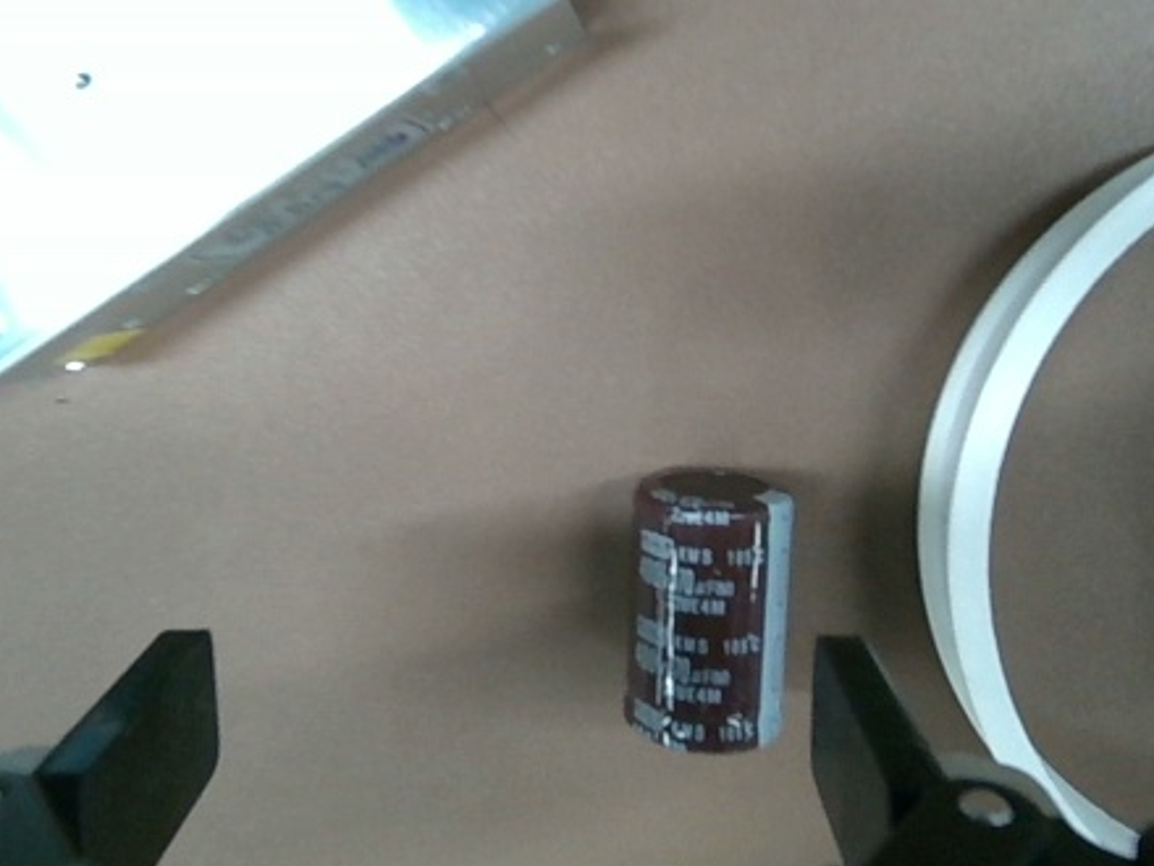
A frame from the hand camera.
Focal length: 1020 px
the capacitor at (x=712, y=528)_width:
2.7 cm
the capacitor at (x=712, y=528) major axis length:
5.1 cm
